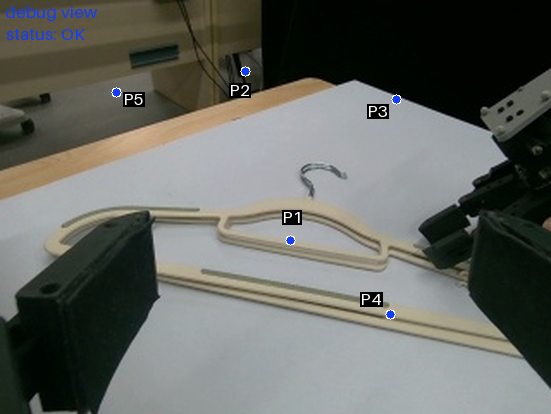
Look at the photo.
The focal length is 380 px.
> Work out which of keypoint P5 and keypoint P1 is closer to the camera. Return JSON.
{"value": "keypoint P1"}
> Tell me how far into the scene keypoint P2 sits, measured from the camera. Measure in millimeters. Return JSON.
{"value_mm": 2103}
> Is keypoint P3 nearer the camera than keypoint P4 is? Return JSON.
{"value": false}
